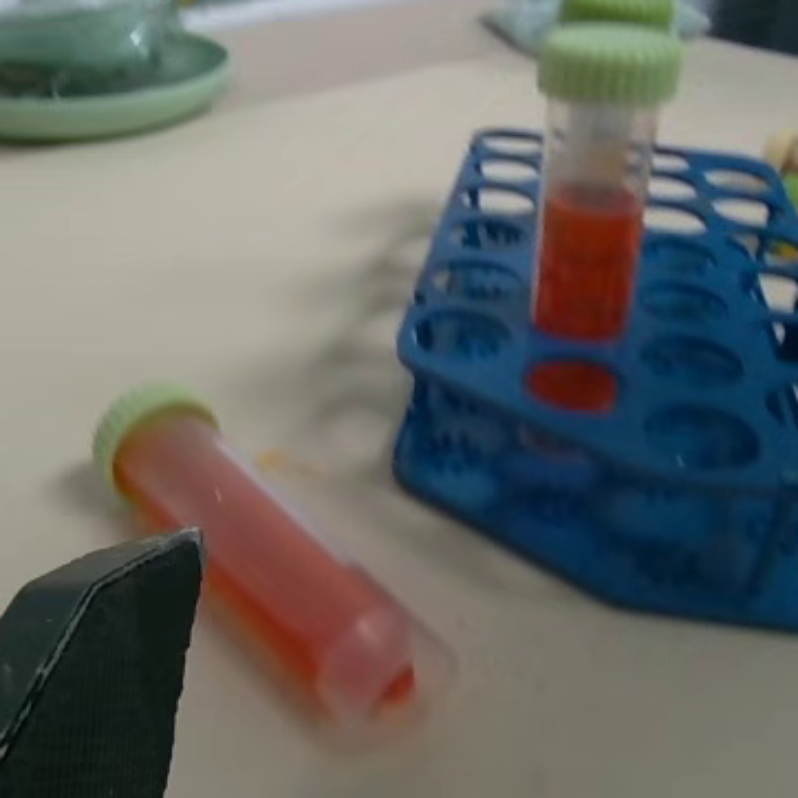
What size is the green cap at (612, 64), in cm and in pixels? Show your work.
Actual size: about 3.3 cm
Opposite edges: (541, 60), (680, 68)
Apparent size = sqrt((680 - 541)^2 + (68 - 60)^2) = 139 px
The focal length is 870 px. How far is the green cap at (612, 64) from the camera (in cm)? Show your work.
Distance from the camera = focal length * actual size / apparent size = 870 * 3.3 / 139 = 20.7 cm
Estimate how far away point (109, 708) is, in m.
0.074
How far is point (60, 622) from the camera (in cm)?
7.0
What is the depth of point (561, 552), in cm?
22.3
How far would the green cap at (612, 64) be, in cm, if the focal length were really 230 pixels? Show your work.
Distance from the camera = focal length * actual size / apparent size = 230 * 3.3 / 139 = 5.5 cm
